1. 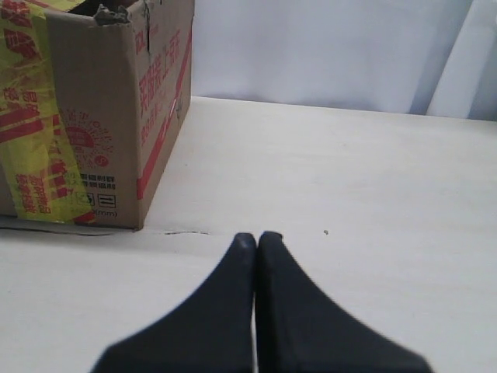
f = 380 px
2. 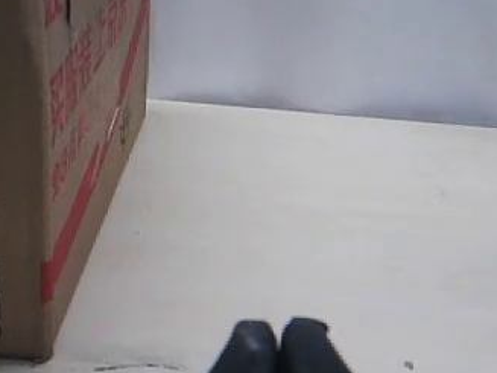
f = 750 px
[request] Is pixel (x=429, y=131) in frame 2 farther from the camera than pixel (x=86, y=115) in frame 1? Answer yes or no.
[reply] Yes.
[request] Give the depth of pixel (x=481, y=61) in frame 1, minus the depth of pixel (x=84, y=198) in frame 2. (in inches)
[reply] 8.1
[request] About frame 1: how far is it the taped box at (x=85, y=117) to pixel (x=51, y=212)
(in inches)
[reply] 4.7
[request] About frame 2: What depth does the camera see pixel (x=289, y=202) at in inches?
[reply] 21.6
